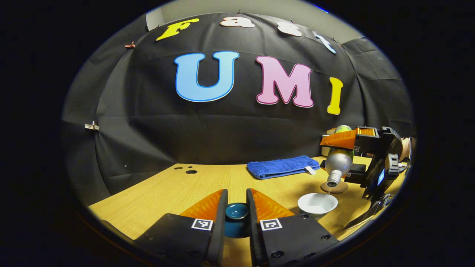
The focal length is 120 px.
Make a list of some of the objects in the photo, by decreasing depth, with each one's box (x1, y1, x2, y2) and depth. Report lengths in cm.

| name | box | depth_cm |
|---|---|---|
| pink letter M | [256, 56, 313, 108] | 52.5 |
| blue letter U | [174, 51, 239, 102] | 49.6 |
| blue towel | [247, 155, 320, 179] | 46.8 |

